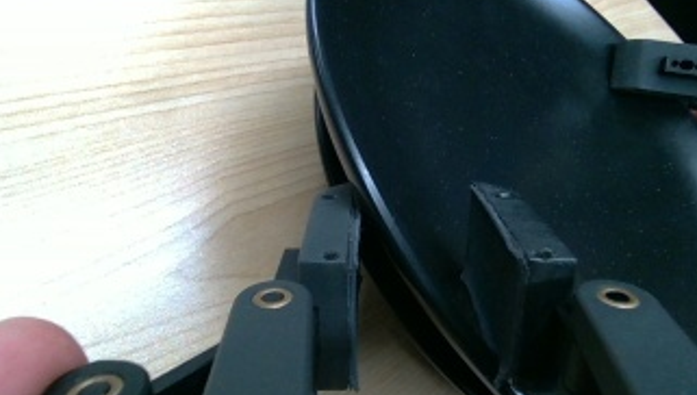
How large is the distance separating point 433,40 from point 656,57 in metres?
0.110

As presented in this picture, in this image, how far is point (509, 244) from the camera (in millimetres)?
80

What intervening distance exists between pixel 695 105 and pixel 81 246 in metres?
0.254

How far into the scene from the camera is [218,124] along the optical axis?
15.8cm

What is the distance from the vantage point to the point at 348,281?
0.075 m

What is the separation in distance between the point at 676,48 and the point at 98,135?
9.20 inches

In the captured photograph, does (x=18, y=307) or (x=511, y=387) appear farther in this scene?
(x=18, y=307)

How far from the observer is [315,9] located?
0.380 feet

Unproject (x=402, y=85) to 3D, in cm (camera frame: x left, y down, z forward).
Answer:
(-1.9, -3.8, 16.1)

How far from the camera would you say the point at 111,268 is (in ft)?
0.405

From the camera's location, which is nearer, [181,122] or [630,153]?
[181,122]

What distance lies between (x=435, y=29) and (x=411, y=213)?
98 mm

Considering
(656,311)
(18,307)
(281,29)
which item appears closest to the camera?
(656,311)

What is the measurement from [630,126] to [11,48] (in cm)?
23.7

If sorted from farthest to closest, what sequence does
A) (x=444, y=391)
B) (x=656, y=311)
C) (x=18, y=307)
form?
(x=444, y=391), (x=18, y=307), (x=656, y=311)

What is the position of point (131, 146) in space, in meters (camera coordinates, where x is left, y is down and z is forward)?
(0.063, -0.015, 0.141)

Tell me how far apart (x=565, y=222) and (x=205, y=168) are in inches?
5.06

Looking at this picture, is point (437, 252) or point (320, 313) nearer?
point (320, 313)

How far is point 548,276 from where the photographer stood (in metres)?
0.073

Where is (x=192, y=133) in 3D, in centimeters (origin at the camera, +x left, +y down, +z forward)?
(4.9, -2.0, 15.2)

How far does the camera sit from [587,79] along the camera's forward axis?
0.212 m

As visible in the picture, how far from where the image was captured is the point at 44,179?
127mm

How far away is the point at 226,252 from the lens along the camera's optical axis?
0.454 ft
